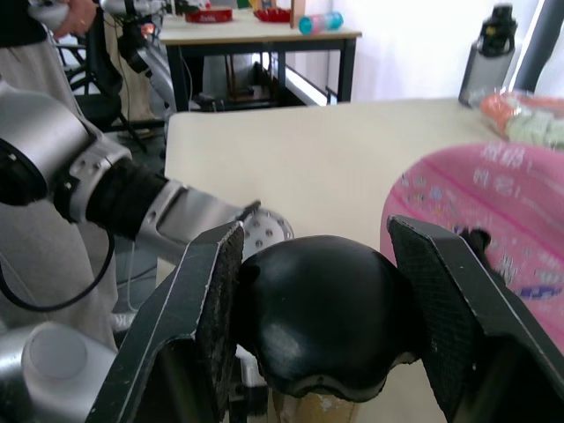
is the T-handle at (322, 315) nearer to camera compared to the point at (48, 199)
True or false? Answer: true
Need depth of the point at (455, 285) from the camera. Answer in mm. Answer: 62 millimeters
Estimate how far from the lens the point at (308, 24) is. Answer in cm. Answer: 133.2 centimeters
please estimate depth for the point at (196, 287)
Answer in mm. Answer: 64 millimeters
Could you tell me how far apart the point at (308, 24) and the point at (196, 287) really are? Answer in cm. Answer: 147.0 centimeters
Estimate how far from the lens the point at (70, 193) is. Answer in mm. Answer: 248 millimeters
